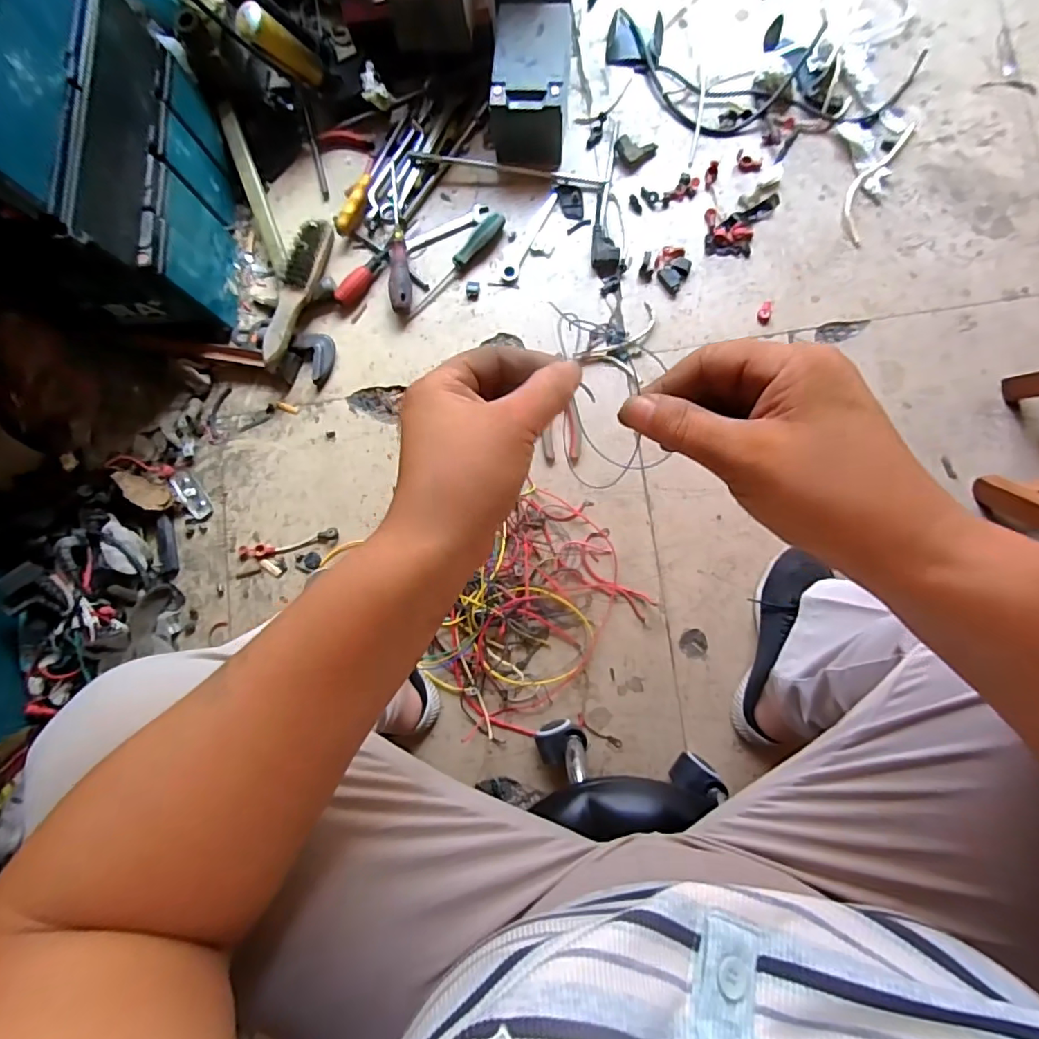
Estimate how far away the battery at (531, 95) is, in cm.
74.8
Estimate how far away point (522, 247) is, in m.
0.760
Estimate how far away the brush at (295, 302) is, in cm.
75.1
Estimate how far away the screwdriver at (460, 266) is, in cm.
76.2
